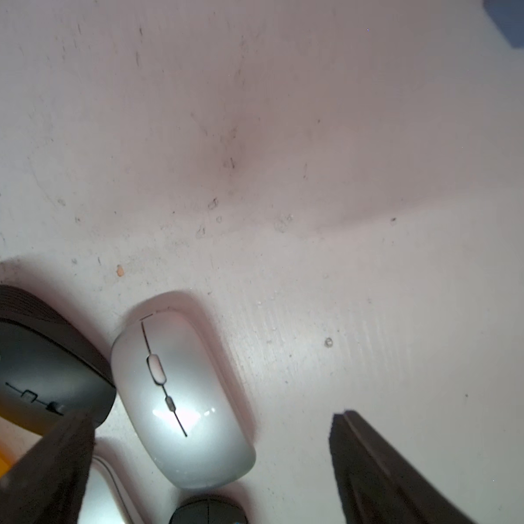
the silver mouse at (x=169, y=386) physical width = 0.06 m
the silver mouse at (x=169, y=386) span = 0.11 m
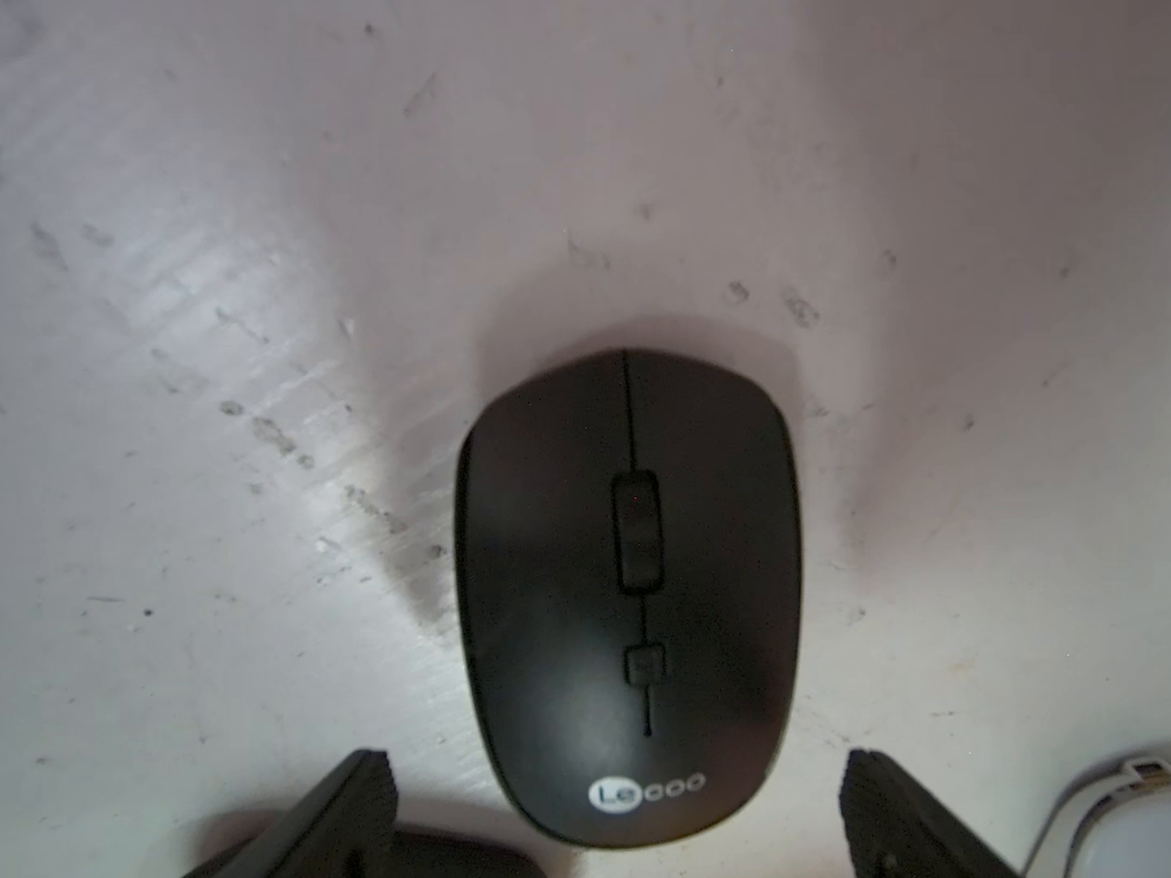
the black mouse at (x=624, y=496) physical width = 0.06 m
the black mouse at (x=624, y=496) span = 0.08 m
